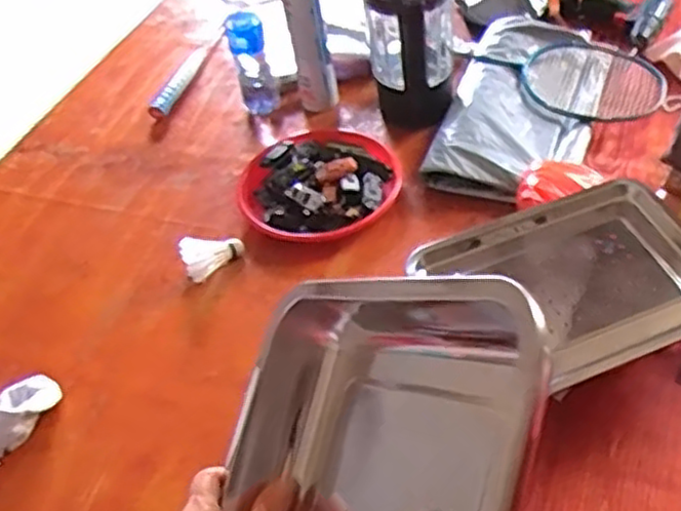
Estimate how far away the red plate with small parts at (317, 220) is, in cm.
115.5
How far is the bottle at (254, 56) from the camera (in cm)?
128.7
